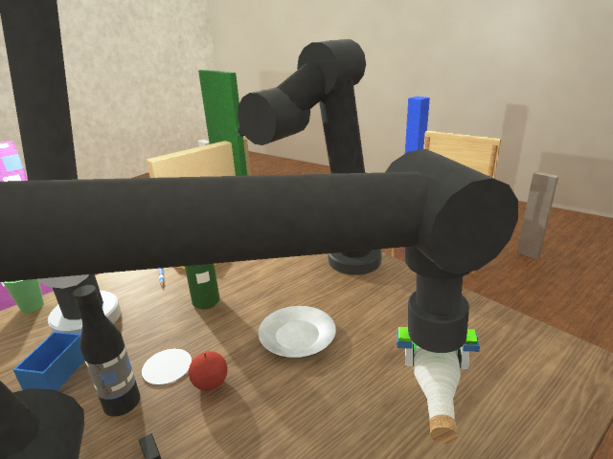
Query: How far into the scene is the bottle at (105, 356), counting from the camera?
[1] 25.1 inches [2] 12.9 inches
Result: [1]
Query: What's the depth of the jar at (202, 285) in this frame?
[1] 17.2 inches [2] 35.8 inches
Result: [2]
Query: Tell me the distance from the camera to the cup at (26, 295).
[1] 17.5 inches [2] 36.9 inches
Result: [2]
Query: Of the bin at (46, 357) and the spot at pixel (21, 10), which one is farther from the camera?
[1] the bin at (46, 357) [2] the spot at pixel (21, 10)
Result: [1]
Query: Give the depth of the spot at pixel (208, 291) relative to the camera.
[1] 66.1 inches [2] 36.2 inches
Result: [2]
Query: Out of the spot at pixel (194, 188) and the spot at pixel (46, 303), which one is the farther away?
[1] the spot at pixel (46, 303) [2] the spot at pixel (194, 188)
Result: [1]
Query: Which would the camera see as farther away: the spot at pixel (155, 274) or the spot at pixel (278, 355)?
[1] the spot at pixel (155, 274) [2] the spot at pixel (278, 355)
Result: [1]
